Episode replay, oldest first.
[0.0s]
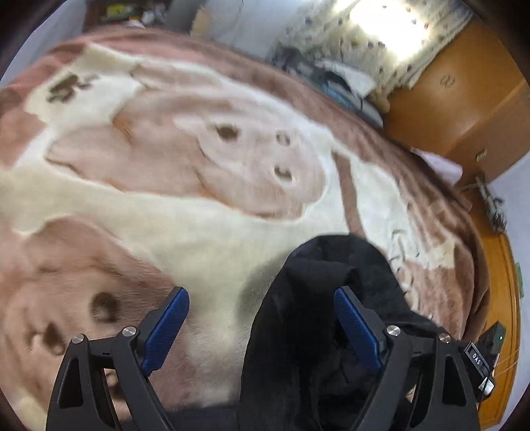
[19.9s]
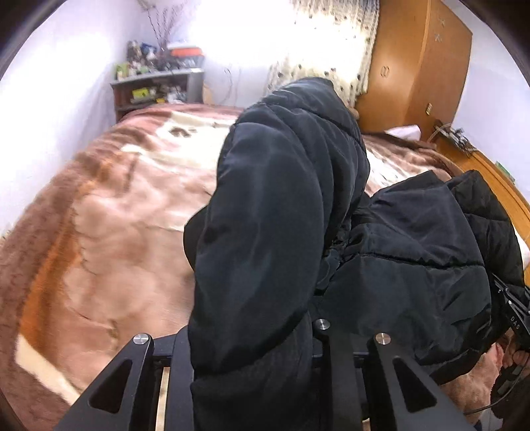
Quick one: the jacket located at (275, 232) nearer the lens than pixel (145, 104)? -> yes
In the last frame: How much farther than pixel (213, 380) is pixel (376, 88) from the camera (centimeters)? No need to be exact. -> 95 centimetres
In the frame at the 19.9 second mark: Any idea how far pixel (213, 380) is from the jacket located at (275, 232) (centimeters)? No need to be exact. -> 6 centimetres
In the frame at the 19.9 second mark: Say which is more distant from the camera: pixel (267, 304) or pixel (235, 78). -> pixel (235, 78)
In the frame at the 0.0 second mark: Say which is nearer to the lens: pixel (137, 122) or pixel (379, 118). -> pixel (137, 122)
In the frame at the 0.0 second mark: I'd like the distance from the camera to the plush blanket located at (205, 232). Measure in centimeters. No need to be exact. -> 22 centimetres
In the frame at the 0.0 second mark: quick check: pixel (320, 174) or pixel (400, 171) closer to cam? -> pixel (320, 174)
